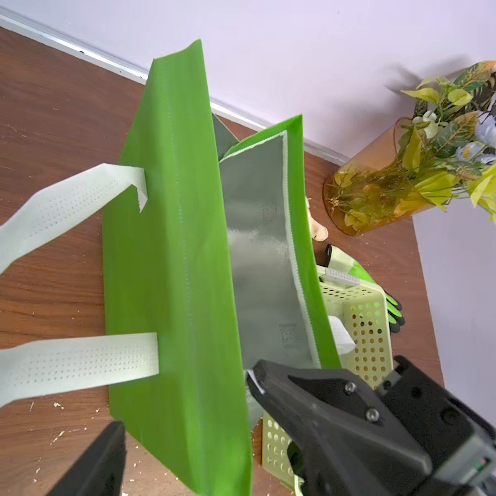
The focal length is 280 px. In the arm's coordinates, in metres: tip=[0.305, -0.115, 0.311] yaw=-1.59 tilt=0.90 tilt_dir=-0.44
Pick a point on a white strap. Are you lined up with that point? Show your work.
White strap: at (77, 366)
Going straight down, the gripper lands at: (102, 383)
Gap right in the image ≈ -0.041 m
Gap up in the image ≈ 0.018 m
Image right, in the arm's axes = (cos(yaw), sin(yaw)) = (cos(-1.59), sin(-1.59)) = (-0.019, -1.000)
Image up, in the arm's axes = (-sin(yaw), cos(yaw)) = (1.000, -0.019)
Move = gap right · image right + gap up · image up = -0.041 · (-0.019, -1.000) + 0.018 · (1.000, -0.019) = (0.019, 0.041) m
Goal = tip + move = (0.305, -0.115) + (0.019, 0.041) = (0.324, -0.074) m
Distance to move = √(0.019² + 0.041²) = 0.045 m
Lined up (within 0.02 m)? 0.045 ≥ 0.02, so no
